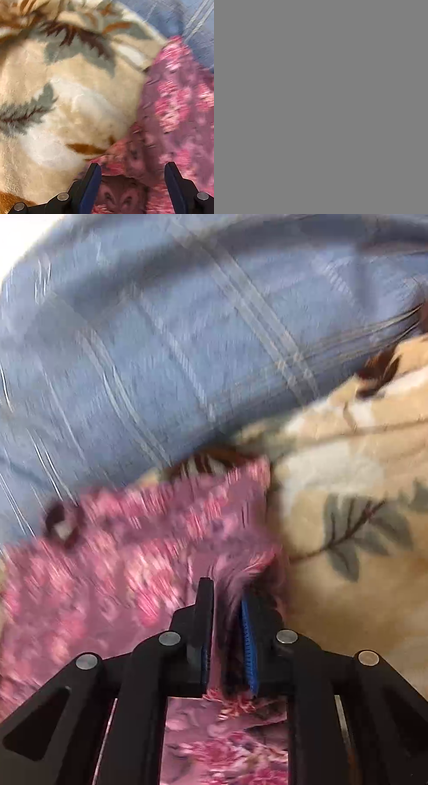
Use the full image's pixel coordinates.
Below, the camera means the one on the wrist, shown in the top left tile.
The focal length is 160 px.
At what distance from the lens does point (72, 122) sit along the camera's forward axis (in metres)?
0.199

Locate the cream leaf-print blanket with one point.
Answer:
(15, 93)

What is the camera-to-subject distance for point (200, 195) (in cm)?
6.6

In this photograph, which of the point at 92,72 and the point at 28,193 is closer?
the point at 28,193

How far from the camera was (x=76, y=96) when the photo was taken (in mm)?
209

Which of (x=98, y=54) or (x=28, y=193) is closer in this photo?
(x=28, y=193)

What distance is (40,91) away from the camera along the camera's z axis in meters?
0.201

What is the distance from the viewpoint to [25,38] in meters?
0.206

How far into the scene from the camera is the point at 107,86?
0.729 ft

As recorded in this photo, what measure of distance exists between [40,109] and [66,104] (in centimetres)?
3.5

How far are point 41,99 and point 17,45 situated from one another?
0.101 metres

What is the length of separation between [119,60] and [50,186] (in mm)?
195

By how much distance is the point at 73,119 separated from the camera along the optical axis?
0.200 m

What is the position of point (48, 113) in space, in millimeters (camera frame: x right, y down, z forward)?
(-77, 7, 197)

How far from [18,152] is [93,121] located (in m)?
0.110

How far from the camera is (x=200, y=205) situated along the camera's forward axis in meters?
0.060

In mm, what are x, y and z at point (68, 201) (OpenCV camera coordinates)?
(-23, 50, 74)
